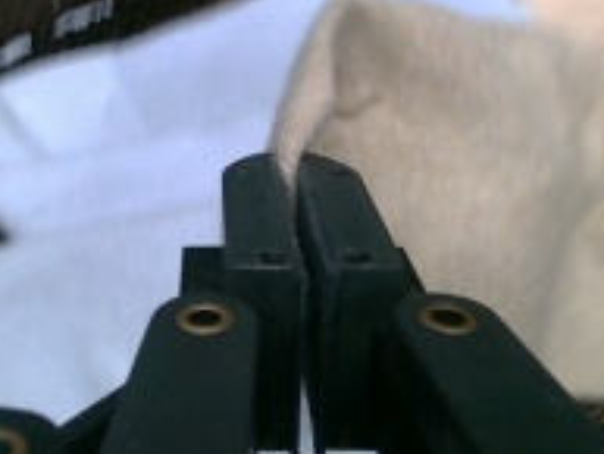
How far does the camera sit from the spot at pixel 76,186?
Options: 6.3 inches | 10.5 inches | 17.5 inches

6.3 inches

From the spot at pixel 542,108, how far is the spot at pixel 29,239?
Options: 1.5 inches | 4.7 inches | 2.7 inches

4.7 inches

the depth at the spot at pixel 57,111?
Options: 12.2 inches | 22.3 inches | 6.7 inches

6.7 inches

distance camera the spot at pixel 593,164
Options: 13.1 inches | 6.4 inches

6.4 inches

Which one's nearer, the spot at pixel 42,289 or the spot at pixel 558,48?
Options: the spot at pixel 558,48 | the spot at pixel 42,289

the spot at pixel 42,289

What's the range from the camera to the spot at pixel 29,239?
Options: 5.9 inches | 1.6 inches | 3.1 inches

5.9 inches

